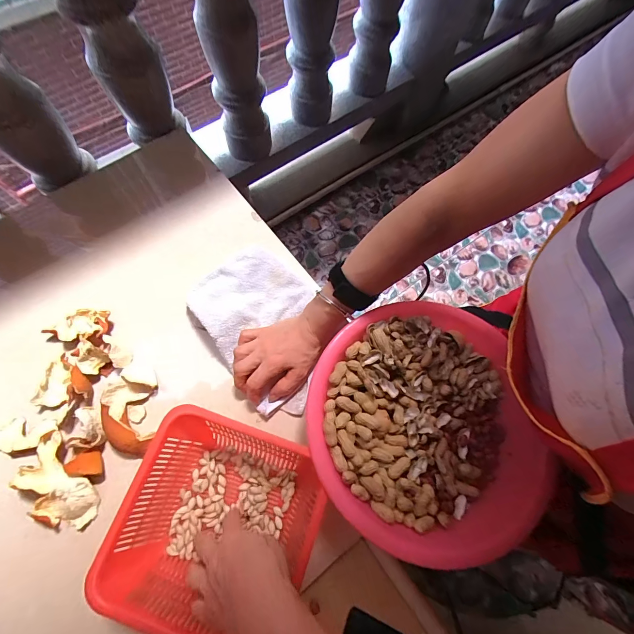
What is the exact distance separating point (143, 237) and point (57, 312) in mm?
170

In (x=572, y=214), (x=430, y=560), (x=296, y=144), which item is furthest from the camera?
(x=296, y=144)

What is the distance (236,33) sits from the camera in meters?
0.56

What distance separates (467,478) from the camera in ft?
1.24

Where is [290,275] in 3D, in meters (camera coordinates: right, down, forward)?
(-0.039, -0.062, 0.486)

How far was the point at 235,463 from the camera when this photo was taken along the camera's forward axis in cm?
40.3

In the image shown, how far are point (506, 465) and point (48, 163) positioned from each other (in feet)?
2.65

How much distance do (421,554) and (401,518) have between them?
0.03 meters

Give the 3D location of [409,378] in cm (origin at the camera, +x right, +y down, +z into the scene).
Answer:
(11.0, 7.3, 38.9)

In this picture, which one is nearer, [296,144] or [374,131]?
[296,144]

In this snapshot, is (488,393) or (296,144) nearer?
(488,393)

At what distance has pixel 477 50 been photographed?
104.1 cm

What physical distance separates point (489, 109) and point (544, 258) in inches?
51.19

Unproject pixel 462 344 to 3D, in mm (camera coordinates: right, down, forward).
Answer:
(181, 35, 411)

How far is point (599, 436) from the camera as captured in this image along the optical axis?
19.4 centimetres

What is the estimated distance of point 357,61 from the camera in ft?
2.87

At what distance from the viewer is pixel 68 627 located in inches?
13.88

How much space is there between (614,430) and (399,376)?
0.711 ft

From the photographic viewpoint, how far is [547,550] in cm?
38.4

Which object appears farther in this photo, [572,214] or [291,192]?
[291,192]

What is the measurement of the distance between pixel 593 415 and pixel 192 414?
13.34 inches

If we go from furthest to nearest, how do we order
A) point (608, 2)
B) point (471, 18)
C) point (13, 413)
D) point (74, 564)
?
point (608, 2)
point (471, 18)
point (13, 413)
point (74, 564)

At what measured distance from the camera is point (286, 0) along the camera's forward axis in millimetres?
652
